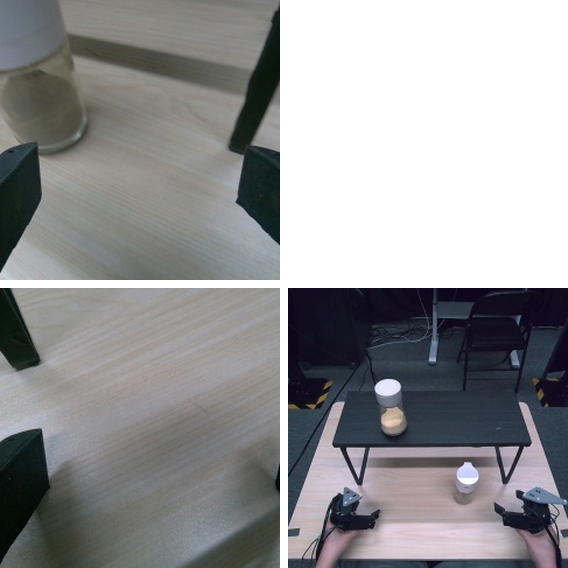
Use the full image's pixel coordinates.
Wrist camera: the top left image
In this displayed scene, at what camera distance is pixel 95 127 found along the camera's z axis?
21.6 cm

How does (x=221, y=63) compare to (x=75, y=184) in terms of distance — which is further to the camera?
(x=221, y=63)

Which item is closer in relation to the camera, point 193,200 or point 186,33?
point 193,200

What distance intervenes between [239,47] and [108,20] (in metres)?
0.177

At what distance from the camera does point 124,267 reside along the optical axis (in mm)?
147

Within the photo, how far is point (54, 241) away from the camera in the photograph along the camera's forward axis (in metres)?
0.155

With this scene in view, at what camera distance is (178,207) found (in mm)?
172

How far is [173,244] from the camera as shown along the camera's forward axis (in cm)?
15.7

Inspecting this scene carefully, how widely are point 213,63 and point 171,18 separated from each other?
0.377 ft

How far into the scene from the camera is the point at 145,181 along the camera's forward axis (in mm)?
183

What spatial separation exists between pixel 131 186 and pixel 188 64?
0.511 feet

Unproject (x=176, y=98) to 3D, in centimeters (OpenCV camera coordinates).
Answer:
(3.3, -3.8, 23.9)

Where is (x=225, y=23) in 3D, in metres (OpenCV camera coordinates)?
(0.106, -0.145, 0.325)

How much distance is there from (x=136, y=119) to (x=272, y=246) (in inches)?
5.19

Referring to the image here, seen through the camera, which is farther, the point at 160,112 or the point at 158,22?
the point at 158,22

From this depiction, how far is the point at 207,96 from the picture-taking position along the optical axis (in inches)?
9.45

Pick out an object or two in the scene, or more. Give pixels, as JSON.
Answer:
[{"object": "small jar", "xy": [32, 99]}]

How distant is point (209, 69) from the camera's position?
0.266m
